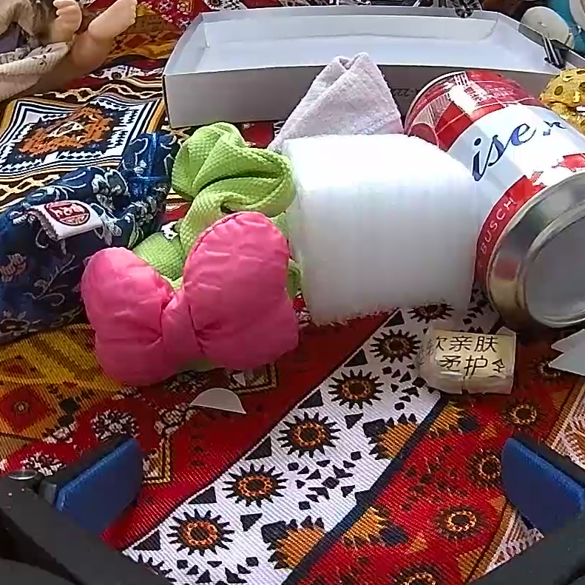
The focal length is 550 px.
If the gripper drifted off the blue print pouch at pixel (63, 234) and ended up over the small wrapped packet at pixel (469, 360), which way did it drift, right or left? Right.
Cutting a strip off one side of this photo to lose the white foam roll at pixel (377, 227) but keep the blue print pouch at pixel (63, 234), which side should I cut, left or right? Right.
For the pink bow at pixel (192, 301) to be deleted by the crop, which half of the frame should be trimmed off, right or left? Left.
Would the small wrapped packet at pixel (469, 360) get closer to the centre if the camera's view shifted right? Yes.
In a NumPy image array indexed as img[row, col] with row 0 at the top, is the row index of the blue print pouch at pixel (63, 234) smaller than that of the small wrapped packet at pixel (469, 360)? Yes.
